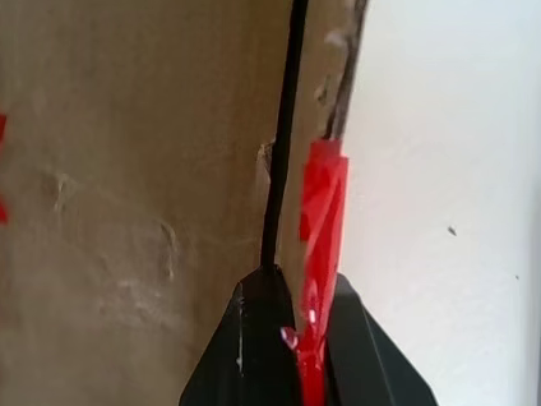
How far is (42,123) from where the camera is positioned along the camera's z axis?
10.7 cm

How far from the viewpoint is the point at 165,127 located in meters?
0.10

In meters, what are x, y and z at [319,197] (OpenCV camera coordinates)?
(0.006, -0.001, 0.068)

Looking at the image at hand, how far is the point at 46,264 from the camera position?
0.366 feet

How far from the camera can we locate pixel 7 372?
0.383ft

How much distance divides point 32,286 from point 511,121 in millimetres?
162

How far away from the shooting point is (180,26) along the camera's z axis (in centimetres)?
9.7

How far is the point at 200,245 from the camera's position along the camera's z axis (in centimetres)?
10.3

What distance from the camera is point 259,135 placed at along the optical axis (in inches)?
3.88

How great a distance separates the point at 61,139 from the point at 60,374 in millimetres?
53

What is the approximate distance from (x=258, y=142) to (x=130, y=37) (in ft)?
0.10

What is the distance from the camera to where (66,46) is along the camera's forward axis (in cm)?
10.1

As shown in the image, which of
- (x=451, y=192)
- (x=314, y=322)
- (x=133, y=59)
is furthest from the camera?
(x=451, y=192)

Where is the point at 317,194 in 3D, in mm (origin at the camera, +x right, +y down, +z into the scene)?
(6, -1, 68)

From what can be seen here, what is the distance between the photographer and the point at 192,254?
10.4 centimetres

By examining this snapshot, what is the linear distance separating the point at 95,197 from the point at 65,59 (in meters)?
0.03

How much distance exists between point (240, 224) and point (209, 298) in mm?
18

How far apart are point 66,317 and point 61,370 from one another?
13 mm

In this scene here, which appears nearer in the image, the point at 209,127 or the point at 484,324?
the point at 209,127

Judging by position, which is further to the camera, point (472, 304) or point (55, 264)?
point (472, 304)

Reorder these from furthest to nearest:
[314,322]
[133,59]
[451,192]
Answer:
[451,192] → [133,59] → [314,322]

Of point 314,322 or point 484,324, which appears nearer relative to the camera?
point 314,322

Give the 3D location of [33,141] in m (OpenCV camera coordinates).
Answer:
(-0.051, -0.014, 0.108)
